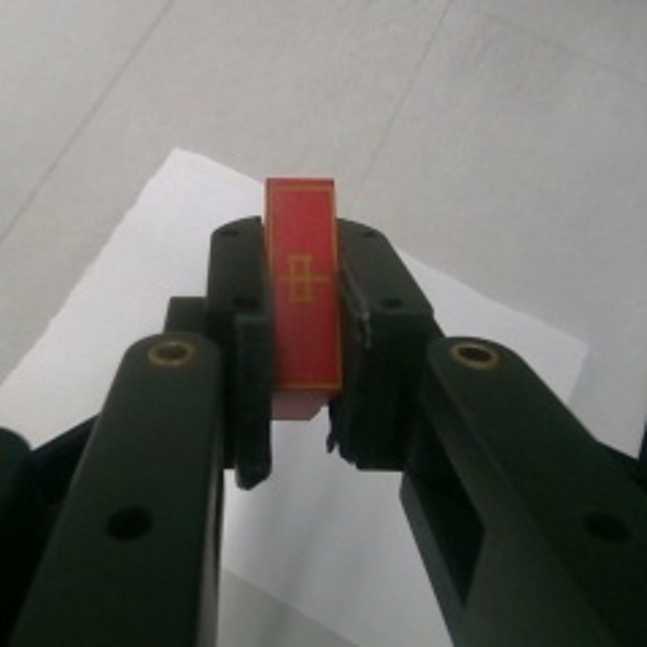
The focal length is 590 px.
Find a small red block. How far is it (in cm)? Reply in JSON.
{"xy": [303, 287], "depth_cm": 10.1}
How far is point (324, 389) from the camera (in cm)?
9.8
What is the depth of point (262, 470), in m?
0.092
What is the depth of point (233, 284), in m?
0.094
